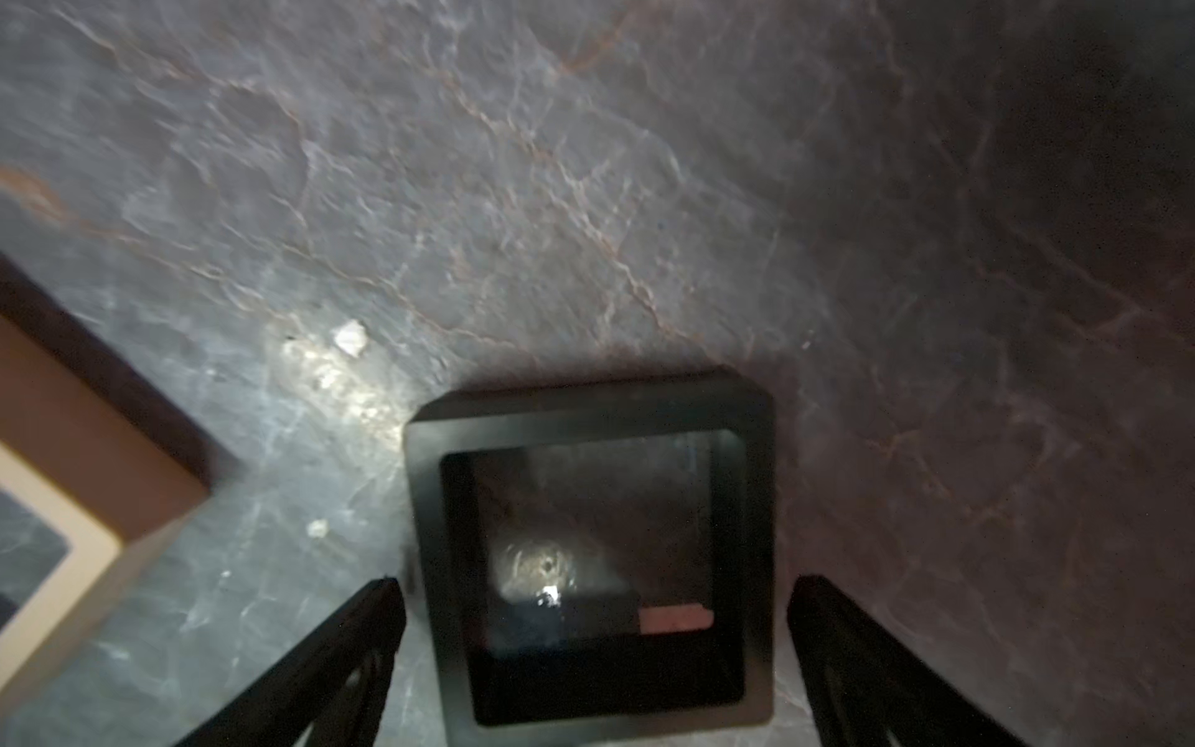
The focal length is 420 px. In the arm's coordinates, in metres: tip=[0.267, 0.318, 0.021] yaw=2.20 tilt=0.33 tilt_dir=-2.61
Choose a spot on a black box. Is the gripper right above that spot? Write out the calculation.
Black box: pixel (595, 549)
Going straight down, the gripper lands at: (591, 577)
Gap right in the picture ≈ 0.001 m
Gap up in the picture ≈ 0.007 m
Picture right, in the arm's axes = (cos(yaw), sin(yaw)) = (cos(2.20), sin(2.20)) = (-0.589, 0.808)
Picture up, in the arm's axes = (-sin(yaw), cos(yaw)) = (-0.808, -0.589)
Move = gap right × picture right + gap up × picture up = 0.001 × (-0.589, 0.808) + 0.007 × (-0.808, -0.589) = (-0.006, -0.003) m
New position = tip + move = (0.267, 0.318) + (-0.006, -0.003) = (0.261, 0.315) m
Distance to move = √((-0.006)² + (-0.003)²) = 0.007 m
Lined up (within 0.02 m)? 0.007 < 0.02, so yes
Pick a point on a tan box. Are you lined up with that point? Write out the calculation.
Tan box: pixel (96, 451)
Going straight down, the gripper lands at: (591, 577)
Gap right in the picture ≈ -0.102 m
Gap up in the picture ≈ 0.035 m
Picture right, in the arm's axes = (cos(yaw), sin(yaw)) = (cos(2.20), sin(2.20)) = (-0.589, 0.808)
Picture up, in the arm's axes = (-sin(yaw), cos(yaw)) = (-0.808, -0.589)
Move = gap right × picture right + gap up × picture up = -0.102 × (-0.589, 0.808) + 0.035 × (-0.808, -0.589) = (0.032, -0.103) m
New position = tip + move = (0.267, 0.318) + (0.032, -0.103) = (0.299, 0.215) m
Distance to move = √(0.032² + (-0.103)²) = 0.108 m
Lined up (within 0.02 m)? 0.108 ≥ 0.02, so no
